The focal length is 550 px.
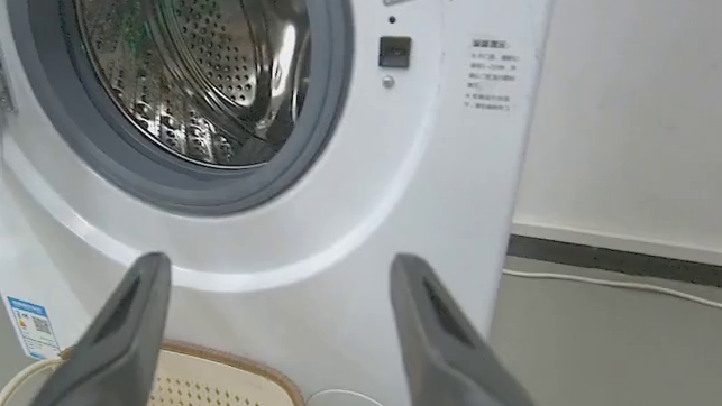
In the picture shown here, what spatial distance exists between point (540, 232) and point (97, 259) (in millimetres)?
750

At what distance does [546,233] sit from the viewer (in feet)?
3.37

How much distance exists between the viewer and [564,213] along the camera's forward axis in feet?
3.31

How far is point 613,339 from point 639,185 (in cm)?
24.9

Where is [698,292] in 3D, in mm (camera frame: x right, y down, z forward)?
(539, 146, 979)

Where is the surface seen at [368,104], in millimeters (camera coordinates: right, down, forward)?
(4, -76, 440)

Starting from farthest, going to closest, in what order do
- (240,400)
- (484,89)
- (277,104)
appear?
(277,104) > (240,400) > (484,89)

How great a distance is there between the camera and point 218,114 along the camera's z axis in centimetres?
83.1

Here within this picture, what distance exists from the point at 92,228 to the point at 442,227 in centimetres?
38.5

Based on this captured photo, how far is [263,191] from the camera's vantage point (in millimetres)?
502

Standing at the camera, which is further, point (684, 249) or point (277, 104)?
point (684, 249)

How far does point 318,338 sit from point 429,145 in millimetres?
230

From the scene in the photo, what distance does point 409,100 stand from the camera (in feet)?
1.41

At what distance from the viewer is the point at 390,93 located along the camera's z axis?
1.413ft

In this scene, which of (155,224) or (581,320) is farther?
(581,320)

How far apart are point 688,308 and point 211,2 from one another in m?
0.87

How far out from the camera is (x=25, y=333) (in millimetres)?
697

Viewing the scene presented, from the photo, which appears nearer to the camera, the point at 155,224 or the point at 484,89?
the point at 484,89

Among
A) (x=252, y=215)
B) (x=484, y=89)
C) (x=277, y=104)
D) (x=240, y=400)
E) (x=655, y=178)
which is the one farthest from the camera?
(x=655, y=178)

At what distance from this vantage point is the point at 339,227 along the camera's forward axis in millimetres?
493

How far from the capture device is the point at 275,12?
80.0cm

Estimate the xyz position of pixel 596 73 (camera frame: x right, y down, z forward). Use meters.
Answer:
(0.341, -0.191, 0.896)
